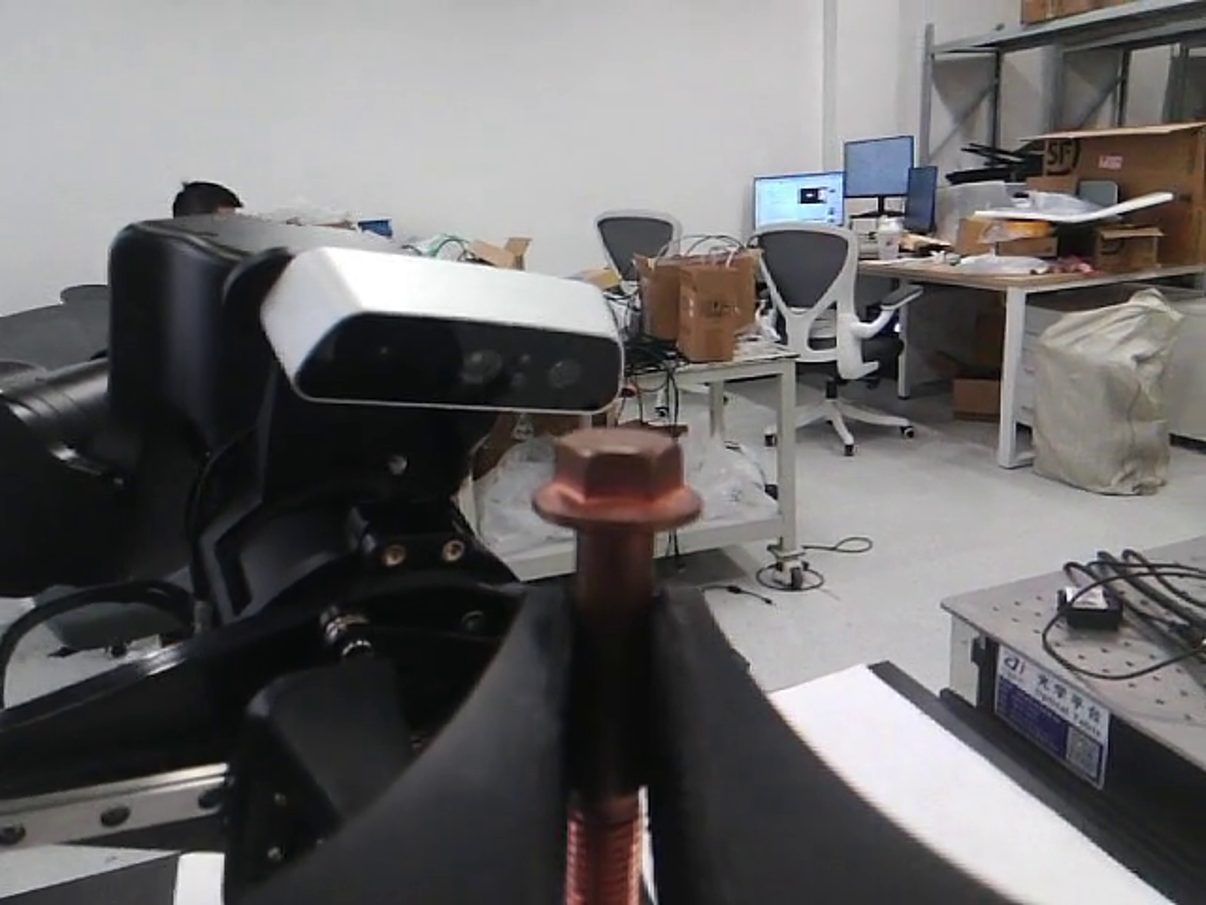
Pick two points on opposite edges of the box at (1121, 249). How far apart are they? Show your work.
True size ≈ 20.1 cm
Edges: (1095, 249), (1157, 249)
Size in the image = 1157 − 1095 = 62 px
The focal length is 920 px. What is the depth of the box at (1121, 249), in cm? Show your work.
Distance = focal length × true size ÷ size in the image = 920 × 20.1 ÷ 62 = 298.3 cm
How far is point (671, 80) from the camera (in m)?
3.976
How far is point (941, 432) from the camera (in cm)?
353.5
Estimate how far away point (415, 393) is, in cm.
16.5
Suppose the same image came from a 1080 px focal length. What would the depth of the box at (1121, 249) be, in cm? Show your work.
Distance = focal length × true size ÷ size in the image = 1080 × 20.1 ÷ 62 = 350.1 cm
